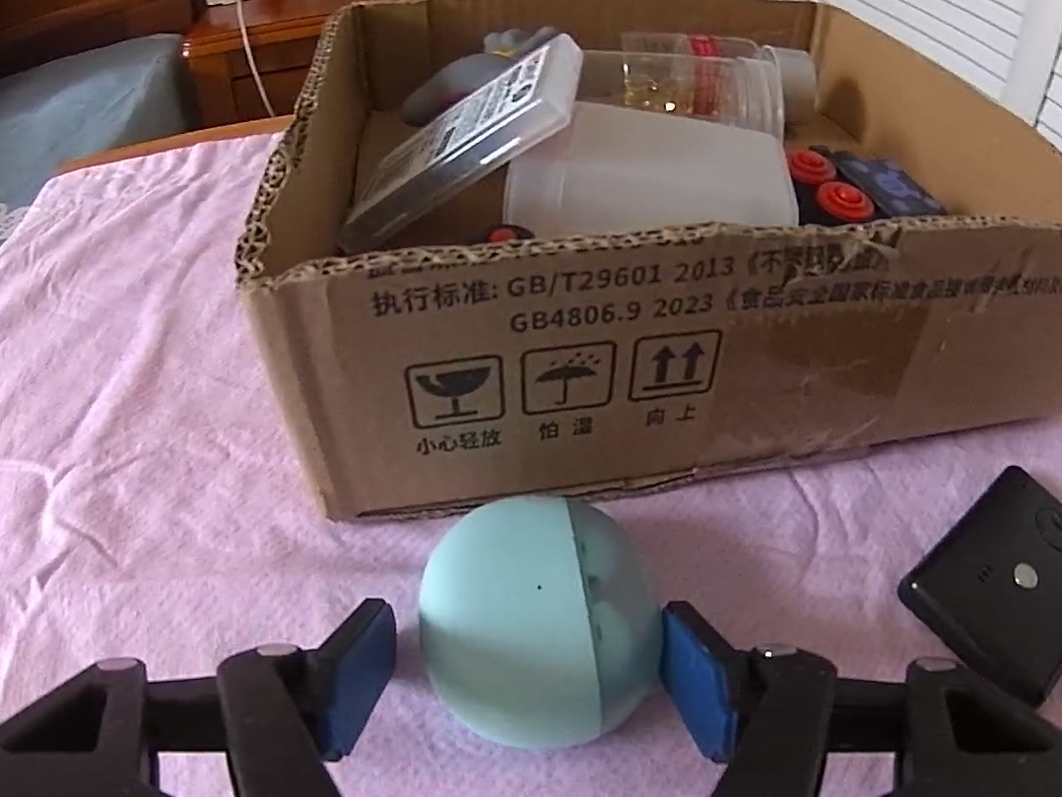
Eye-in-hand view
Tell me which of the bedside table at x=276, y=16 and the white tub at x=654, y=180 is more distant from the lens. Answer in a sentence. Out of the bedside table at x=276, y=16 and the white tub at x=654, y=180, the one further from the camera is the bedside table.
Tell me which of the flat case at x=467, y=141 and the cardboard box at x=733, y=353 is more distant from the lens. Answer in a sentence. Out of the flat case at x=467, y=141 and the cardboard box at x=733, y=353, the one further from the camera is the flat case.
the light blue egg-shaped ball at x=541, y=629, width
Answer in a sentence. The width of the light blue egg-shaped ball at x=541, y=629 is 4.8 centimeters.
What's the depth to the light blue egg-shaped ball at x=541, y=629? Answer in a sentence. The light blue egg-shaped ball at x=541, y=629 lies at roughly 13.5 centimeters from the camera.
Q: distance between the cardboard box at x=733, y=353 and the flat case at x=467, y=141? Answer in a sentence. The vector from the cardboard box at x=733, y=353 to the flat case at x=467, y=141 has a length of 9.9 centimeters.
